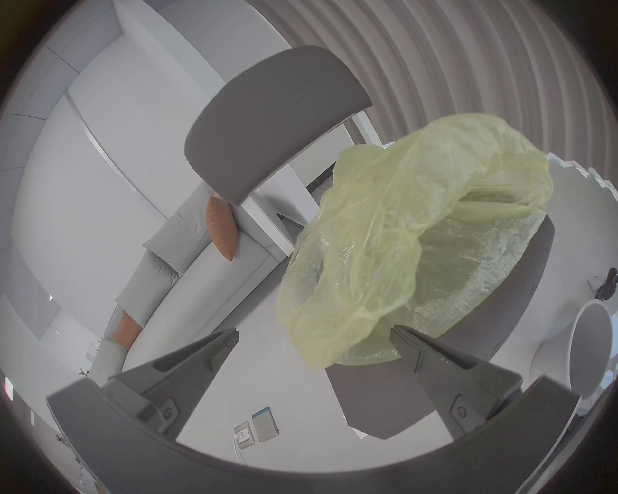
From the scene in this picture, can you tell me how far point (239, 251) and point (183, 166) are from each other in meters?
1.016

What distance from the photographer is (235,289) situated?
90.4cm

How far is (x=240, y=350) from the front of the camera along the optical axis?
0.856m

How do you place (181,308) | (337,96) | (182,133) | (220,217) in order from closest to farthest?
(337,96) → (220,217) → (181,308) → (182,133)

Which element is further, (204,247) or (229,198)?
(204,247)

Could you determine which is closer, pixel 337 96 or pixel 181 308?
pixel 337 96

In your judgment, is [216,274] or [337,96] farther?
[216,274]

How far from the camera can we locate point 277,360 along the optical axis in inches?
27.38

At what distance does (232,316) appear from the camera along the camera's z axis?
1.126 meters

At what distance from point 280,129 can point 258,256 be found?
707 mm

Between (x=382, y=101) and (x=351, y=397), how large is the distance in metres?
1.825

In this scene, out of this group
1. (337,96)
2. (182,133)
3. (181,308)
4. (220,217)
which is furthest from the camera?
(182,133)

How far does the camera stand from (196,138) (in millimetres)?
250

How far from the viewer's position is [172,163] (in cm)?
104.7

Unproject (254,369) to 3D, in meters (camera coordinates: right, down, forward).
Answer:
(-0.277, 0.626, 0.721)

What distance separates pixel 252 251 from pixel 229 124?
26.79 inches

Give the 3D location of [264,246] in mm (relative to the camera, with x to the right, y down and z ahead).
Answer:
(-239, -7, 897)

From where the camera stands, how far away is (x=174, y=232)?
101.6cm

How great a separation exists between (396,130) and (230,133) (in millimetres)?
1628

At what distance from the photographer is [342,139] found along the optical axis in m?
1.644

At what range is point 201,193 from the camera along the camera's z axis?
3.468ft

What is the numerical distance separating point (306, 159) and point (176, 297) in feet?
5.390

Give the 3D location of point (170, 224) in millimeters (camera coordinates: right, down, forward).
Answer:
(-1024, -170, 1009)
